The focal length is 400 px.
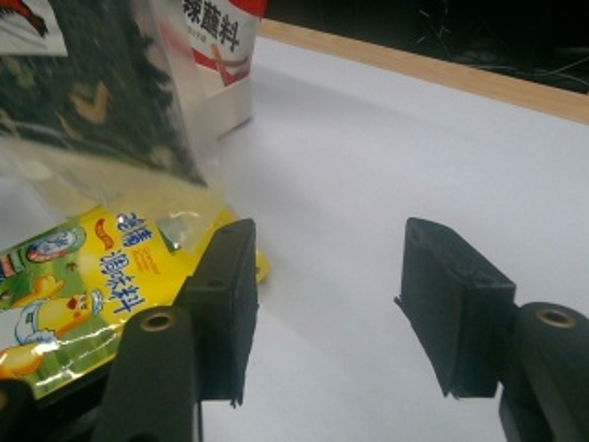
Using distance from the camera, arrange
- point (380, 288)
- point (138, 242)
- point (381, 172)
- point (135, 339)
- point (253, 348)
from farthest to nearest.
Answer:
point (381, 172), point (138, 242), point (380, 288), point (253, 348), point (135, 339)

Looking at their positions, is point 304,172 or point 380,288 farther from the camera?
point 304,172

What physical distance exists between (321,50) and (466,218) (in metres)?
0.37

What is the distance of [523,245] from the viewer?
27.1 centimetres

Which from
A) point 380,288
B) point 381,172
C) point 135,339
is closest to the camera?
point 135,339

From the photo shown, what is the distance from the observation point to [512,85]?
0.44 metres

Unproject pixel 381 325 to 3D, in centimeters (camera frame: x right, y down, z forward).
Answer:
(5.3, 6.3, 24.1)

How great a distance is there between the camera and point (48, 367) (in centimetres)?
22.8

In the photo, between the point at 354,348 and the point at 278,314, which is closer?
the point at 354,348

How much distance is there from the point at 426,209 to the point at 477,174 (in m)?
0.06

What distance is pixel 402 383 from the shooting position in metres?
0.21

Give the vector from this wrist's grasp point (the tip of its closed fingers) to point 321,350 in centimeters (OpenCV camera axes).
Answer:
(0.7, 6.7, 12.1)

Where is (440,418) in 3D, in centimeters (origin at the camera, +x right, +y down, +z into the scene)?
(7.4, 10.0, 20.1)

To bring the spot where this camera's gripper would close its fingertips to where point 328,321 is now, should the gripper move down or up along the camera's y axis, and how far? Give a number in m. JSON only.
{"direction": "down", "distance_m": 0.053}

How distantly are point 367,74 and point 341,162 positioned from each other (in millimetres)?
169

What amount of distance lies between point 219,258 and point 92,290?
0.693 ft

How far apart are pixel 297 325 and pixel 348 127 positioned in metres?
0.22

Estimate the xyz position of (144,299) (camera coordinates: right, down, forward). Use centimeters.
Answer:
(-9.5, 4.9, 25.1)

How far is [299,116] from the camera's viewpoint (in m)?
0.42

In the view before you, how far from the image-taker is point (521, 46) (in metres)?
1.65

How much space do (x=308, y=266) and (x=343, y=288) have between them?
3.0cm

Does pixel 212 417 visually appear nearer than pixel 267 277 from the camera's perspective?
Yes

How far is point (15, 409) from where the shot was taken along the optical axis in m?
0.05

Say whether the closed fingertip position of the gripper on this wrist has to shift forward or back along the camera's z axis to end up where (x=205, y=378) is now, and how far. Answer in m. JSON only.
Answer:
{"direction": "back", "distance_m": 0.039}

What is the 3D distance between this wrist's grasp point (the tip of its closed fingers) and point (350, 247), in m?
0.18

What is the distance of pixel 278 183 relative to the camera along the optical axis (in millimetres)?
344

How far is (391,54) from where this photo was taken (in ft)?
1.75
